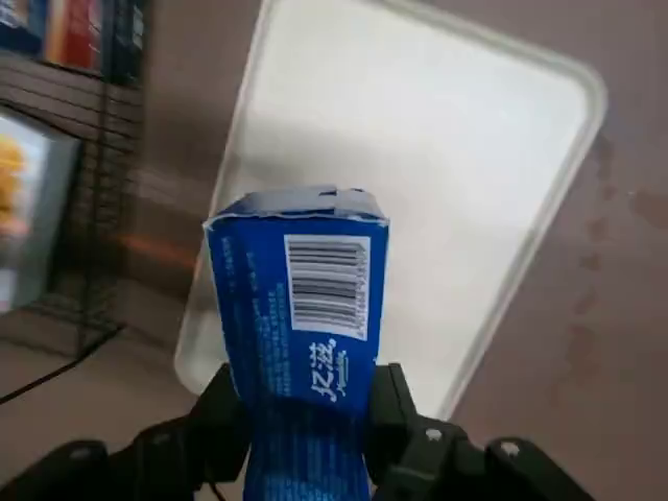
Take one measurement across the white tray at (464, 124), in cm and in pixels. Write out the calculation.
Real span ≈ 26.7 cm
Opposite edges: (238, 103), (533, 254)
Span in pixels = √((533 - 238)² + (254 - 103)²) = 331 px
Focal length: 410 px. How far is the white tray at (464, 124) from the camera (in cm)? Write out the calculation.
Depth = focal length × real span / span in pixels = 410 × 26.7 / 331 = 33.1 cm
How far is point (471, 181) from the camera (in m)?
0.32
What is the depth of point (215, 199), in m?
0.34
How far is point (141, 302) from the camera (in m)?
0.37
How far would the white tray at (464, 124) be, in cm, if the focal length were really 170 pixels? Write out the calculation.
Depth = focal length × real span / span in pixels = 170 × 26.7 / 331 = 13.7 cm
